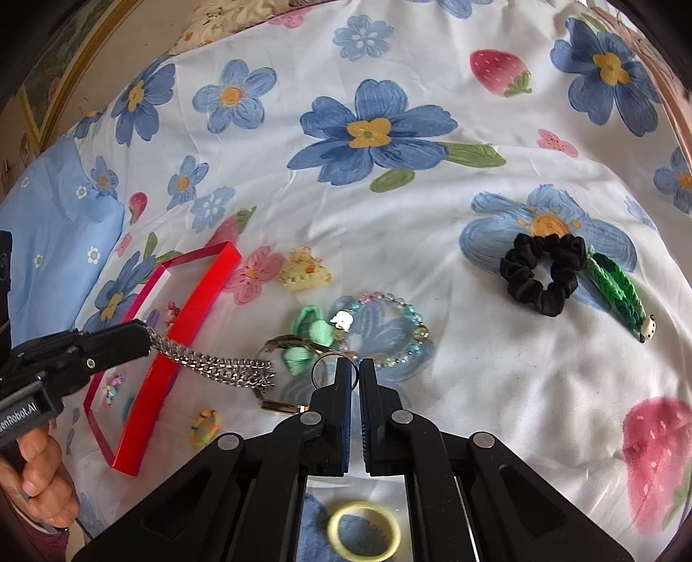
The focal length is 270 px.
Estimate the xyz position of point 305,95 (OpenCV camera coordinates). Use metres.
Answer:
(-0.084, -0.372, 0.385)

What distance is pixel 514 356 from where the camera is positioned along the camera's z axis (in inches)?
5.56

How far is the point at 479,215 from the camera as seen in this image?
0.721 ft

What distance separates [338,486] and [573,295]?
0.653ft

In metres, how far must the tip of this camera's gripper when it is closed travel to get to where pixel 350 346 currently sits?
0.058

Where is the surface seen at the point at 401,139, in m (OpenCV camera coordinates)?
(0.079, -0.243, 0.359)

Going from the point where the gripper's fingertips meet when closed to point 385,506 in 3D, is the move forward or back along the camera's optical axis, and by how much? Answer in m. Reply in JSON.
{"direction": "back", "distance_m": 0.021}

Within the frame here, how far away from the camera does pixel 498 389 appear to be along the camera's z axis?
0.134 metres

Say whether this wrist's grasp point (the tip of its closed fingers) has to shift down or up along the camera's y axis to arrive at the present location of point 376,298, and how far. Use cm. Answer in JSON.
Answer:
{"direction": "up", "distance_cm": 3.4}

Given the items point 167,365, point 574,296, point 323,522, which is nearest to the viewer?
point 323,522

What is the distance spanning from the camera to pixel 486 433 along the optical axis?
0.067 metres

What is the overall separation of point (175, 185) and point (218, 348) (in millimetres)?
512

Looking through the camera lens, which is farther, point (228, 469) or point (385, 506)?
point (385, 506)

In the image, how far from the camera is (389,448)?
71mm

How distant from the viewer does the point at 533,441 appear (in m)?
0.106

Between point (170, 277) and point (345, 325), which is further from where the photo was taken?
point (170, 277)

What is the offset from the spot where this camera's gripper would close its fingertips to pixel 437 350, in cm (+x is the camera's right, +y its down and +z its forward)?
(5.5, -0.1, 3.4)

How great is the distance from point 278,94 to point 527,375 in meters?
0.555

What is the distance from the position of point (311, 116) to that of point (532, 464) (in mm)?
552

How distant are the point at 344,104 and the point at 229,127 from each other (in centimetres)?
23.8

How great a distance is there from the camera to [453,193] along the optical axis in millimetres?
256

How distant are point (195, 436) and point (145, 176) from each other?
0.693 metres

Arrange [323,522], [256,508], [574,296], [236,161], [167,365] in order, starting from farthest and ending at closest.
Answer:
[236,161]
[167,365]
[574,296]
[323,522]
[256,508]

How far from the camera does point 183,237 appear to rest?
1.437 feet

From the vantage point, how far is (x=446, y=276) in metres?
0.189

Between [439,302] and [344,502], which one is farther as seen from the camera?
[439,302]

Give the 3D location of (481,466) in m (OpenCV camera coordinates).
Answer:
(0.035, 0.046, 0.055)
